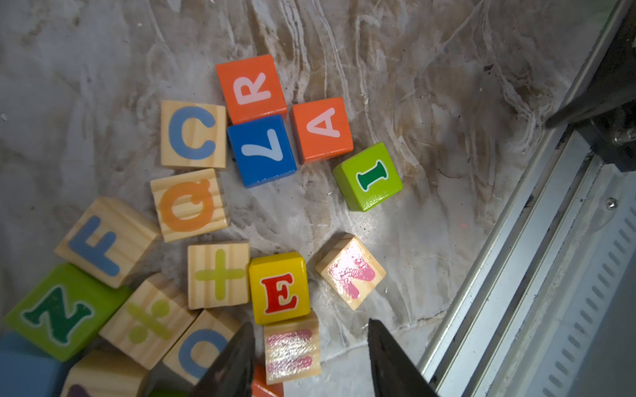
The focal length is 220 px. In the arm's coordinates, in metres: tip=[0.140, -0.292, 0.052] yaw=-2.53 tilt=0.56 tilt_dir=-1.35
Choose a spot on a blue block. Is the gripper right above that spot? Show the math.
Blue block: pixel (259, 141)
Spot straight below the gripper: (304, 310)
Gap right in the picture ≈ -0.023 m
Gap up in the picture ≈ 0.083 m
Picture right, in the arm's axes = (cos(yaw), sin(yaw)) = (cos(-2.53), sin(-2.53)) = (-0.819, -0.574)
Picture up, in the arm's axes = (-sin(yaw), cos(yaw)) = (0.574, -0.819)
Move = gap right × picture right + gap up × picture up = -0.023 × (-0.819, -0.574) + 0.083 × (0.574, -0.819) = (0.066, -0.055) m
New position = tip + move = (0.140, -0.292) + (0.066, -0.055) = (0.206, -0.347) m
Length of the move = √(0.066² + (-0.055)²) = 0.086 m
Lined up (within 0.02 m)? 0.086 ≥ 0.02, so no
